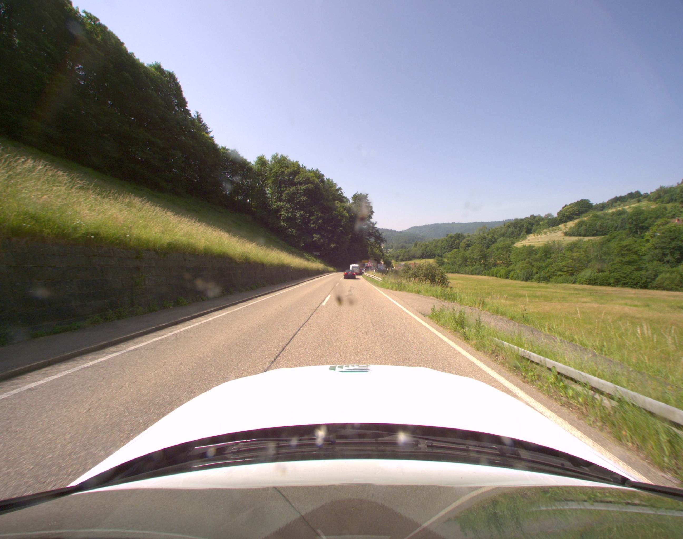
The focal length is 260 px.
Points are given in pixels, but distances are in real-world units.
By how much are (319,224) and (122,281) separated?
206 ft

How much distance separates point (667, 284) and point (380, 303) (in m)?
109

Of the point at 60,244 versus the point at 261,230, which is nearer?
the point at 60,244

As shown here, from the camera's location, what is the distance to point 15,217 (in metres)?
5.33

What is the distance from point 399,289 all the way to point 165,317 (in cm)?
1340

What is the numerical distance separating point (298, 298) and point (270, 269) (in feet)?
32.0

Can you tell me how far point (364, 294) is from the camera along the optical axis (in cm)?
1461

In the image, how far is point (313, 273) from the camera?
44.9 m

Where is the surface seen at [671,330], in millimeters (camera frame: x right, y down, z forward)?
(36268, 6931, 28514)

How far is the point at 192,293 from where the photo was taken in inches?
411

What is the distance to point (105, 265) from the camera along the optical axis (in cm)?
698

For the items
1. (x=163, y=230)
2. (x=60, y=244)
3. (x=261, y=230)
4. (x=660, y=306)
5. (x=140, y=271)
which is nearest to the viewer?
(x=60, y=244)

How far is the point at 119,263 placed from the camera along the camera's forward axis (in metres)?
7.41

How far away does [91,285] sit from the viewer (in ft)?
21.2

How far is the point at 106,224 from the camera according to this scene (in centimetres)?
759

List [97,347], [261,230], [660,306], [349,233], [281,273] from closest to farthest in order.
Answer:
1. [97,347]
2. [281,273]
3. [660,306]
4. [261,230]
5. [349,233]

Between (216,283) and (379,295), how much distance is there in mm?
8322

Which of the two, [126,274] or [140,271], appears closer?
[126,274]

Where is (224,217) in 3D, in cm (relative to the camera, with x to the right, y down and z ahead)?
(-2844, -1170, 5953)

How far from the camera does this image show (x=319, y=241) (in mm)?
69410

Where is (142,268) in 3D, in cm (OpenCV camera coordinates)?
(-647, 0, 812)

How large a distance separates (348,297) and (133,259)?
348 inches

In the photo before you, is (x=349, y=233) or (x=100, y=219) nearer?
(x=100, y=219)
